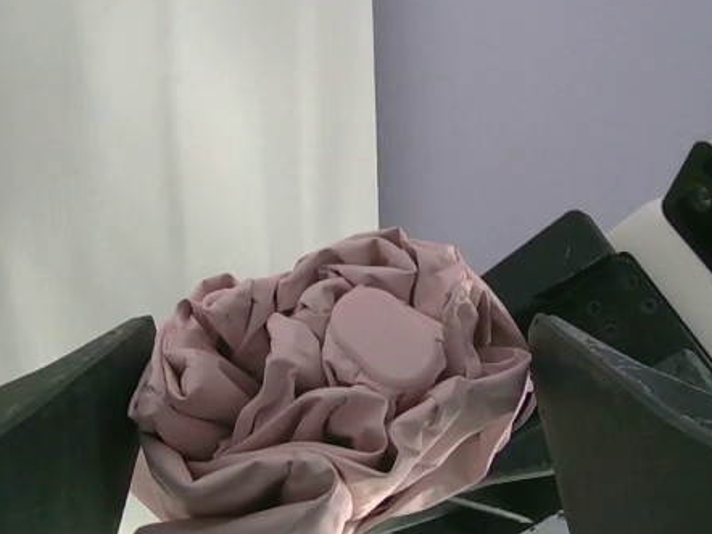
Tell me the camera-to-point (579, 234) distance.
21.7 cm
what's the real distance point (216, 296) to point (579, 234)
13.5 cm
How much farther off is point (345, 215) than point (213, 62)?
25.3 cm
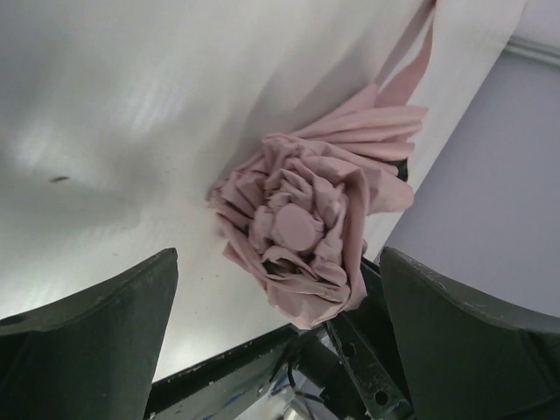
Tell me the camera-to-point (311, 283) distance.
18.2 cm
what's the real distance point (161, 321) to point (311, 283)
8.3 cm
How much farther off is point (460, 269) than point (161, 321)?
67.2 cm
